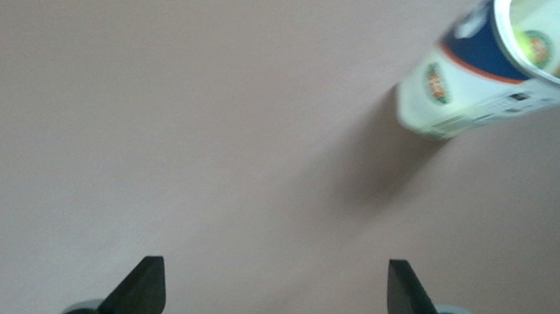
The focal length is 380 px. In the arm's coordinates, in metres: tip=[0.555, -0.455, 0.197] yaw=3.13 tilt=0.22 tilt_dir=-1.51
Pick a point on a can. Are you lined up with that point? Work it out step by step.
Can: pixel (498, 78)
Spot straight below the gripper: (294, 229)
Offset right in the image ≈ 0.117 m
Offset up in the image ≈ 0.096 m
Image right, in the arm's axes = (cos(yaw), sin(yaw)) = (cos(3.13), sin(3.13)) = (-1.000, 0.012)
Image up, in the arm's axes = (-sin(yaw), cos(yaw)) = (-0.012, -1.000)
Move = offset right · image right + offset up · image up = 0.117 · (-1.000, 0.012) + 0.096 · (-0.012, -1.000) = (-0.118, -0.095) m
New position = tip + move = (0.555, -0.455) + (-0.118, -0.095) = (0.437, -0.550) m
Distance to move = √((-0.118)² + (-0.095)²) = 0.151 m
Lined up (within 0.02 m)? 0.151 ≥ 0.02, so no
